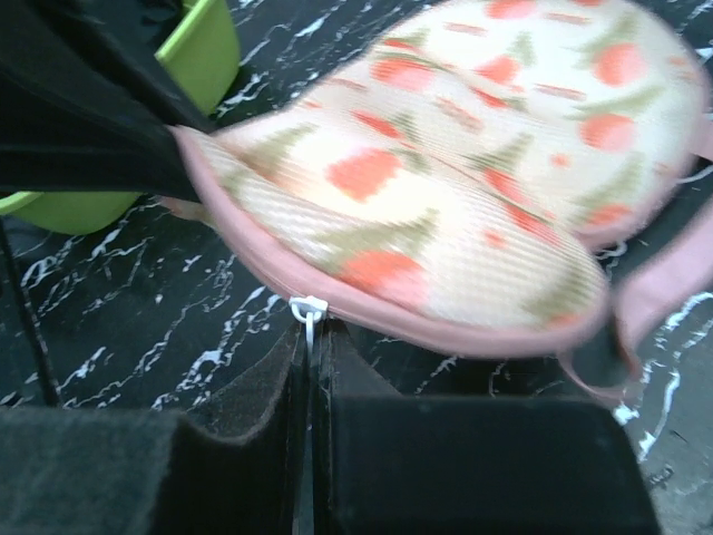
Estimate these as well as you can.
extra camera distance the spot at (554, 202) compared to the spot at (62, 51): 3.9 inches.
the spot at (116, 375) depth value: 12.7 inches.
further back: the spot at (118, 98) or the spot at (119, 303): The spot at (119, 303).
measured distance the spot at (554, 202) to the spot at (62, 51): 7.4 inches.
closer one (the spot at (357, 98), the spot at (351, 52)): The spot at (357, 98).
